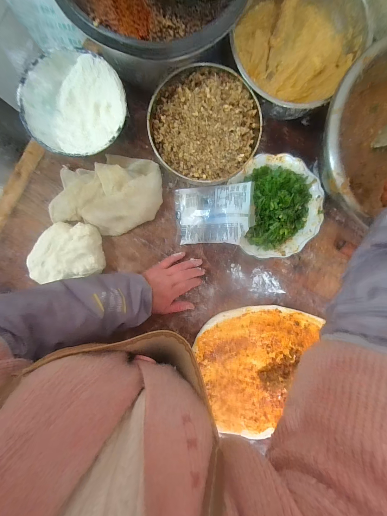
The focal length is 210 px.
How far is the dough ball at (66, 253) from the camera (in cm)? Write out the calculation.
Edges: (26, 260), (105, 260)
True span ≈ 15.6 cm
Span in the image = 105 − 26 = 79 px
Distance from the camera = focal length × true span ÷ span in the image = 210 × 15.6 ÷ 79 = 41.5 cm
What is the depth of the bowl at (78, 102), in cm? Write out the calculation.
Edges: (17, 102), (127, 103)
True span ≈ 20.2 cm
Span in the image = √((127 − 17)² + (103 − 102)²) = 110 px
Distance from the camera = focal length × true span ÷ span in the image = 210 × 20.2 ÷ 110 = 38.6 cm
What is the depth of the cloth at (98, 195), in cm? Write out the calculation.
Edges: (50, 202), (162, 202)
True span ≈ 22.0 cm
Span in the image = 162 − 50 = 112 px
Distance from the camera = focal length × true span ÷ span in the image = 210 × 22.0 ÷ 112 = 41.2 cm
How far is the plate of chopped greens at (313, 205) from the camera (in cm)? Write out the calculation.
Edges: (278, 153), (278, 258)
True span ≈ 20.8 cm
Span in the image = 258 − 153 = 105 px
Distance from the camera = focal length × true span ÷ span in the image = 210 × 20.8 ÷ 105 = 41.6 cm
